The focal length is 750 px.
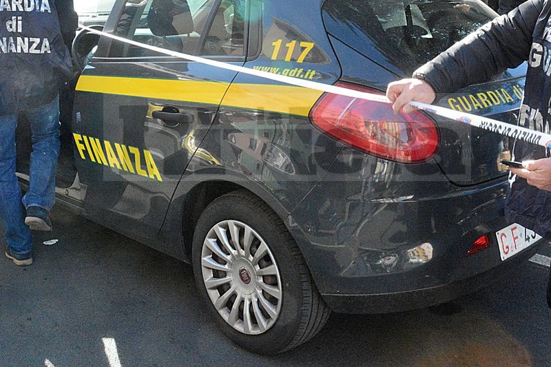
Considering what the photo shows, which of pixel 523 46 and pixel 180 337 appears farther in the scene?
pixel 180 337

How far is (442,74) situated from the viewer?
2507 millimetres

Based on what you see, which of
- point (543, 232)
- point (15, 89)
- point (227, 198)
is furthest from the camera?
point (15, 89)

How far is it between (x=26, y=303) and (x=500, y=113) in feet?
7.81

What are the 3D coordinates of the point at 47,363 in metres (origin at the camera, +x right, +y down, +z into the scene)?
(-0.94, 0.73, 3.22)

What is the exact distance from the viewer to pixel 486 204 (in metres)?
2.90

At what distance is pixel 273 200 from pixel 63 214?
2.36 m

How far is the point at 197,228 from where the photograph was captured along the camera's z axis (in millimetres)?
3389

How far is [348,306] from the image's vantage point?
116 inches

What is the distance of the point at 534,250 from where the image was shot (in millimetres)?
3246

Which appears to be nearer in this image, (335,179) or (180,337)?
(335,179)

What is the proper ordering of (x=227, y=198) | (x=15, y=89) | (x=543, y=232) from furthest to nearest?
1. (x=15, y=89)
2. (x=227, y=198)
3. (x=543, y=232)

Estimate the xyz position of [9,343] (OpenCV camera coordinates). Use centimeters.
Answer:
(-114, 68, 337)

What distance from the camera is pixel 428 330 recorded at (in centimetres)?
348

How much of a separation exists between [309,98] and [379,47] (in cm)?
38

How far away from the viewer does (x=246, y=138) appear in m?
3.03

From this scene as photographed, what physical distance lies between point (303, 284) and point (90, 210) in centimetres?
147

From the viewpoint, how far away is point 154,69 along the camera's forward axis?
3.50m

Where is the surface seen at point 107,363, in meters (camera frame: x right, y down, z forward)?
(-0.69, 0.74, 3.22)

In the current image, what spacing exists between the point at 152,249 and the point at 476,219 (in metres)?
2.06

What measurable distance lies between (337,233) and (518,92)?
106 cm

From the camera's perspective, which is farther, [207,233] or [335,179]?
[207,233]

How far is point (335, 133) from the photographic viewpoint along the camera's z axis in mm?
2763
